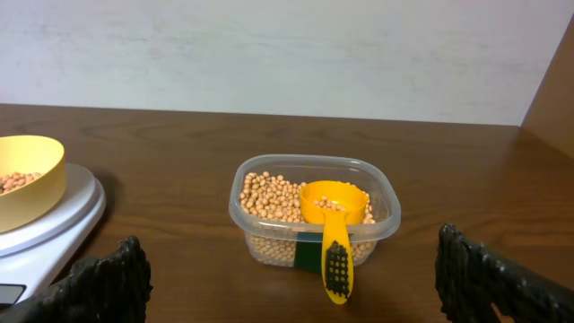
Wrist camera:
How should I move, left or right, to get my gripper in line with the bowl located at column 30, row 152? left
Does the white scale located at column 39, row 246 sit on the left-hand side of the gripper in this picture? yes
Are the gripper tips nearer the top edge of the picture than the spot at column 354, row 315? yes
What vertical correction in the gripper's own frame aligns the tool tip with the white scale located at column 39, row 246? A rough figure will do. down 113 mm
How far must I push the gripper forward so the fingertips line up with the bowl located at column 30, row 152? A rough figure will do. 216 mm
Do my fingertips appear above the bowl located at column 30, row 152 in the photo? no
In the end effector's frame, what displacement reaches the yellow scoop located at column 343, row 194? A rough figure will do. right 63 mm / down 92 mm / forward 198 mm
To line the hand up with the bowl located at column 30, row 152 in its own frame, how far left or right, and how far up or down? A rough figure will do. left 279 mm / down 53 mm
